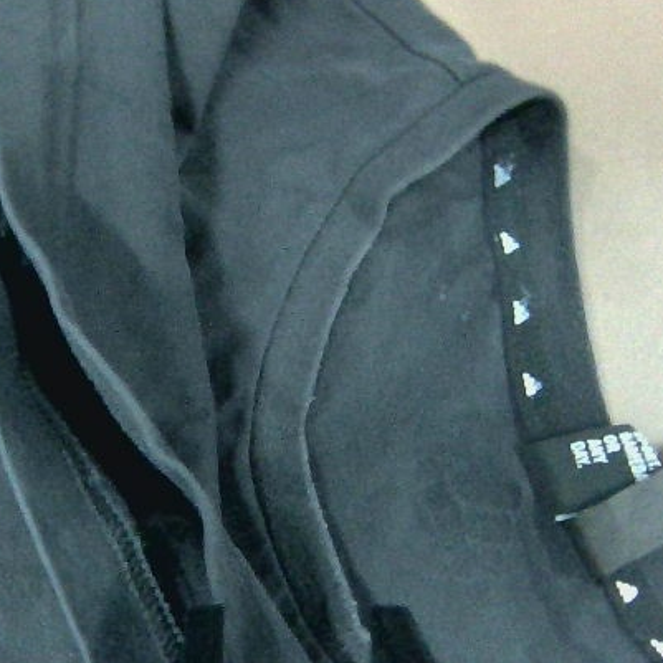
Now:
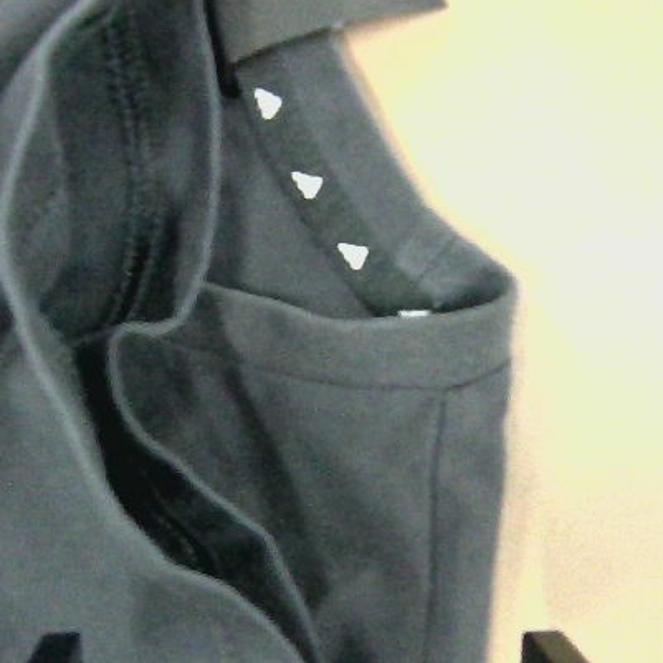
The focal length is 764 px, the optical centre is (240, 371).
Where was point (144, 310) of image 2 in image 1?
out of view
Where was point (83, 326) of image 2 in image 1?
out of view
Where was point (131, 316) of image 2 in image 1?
out of view
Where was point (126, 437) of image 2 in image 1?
out of view
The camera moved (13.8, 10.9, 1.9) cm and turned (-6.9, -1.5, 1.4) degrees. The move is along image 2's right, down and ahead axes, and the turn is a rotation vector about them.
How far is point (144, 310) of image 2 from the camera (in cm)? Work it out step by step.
In image 1: out of view, so can't triangulate
Depth by eye ~ 19.6 cm
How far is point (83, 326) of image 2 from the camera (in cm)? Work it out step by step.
In image 1: out of view, so can't triangulate
Depth by eye ~ 19.7 cm
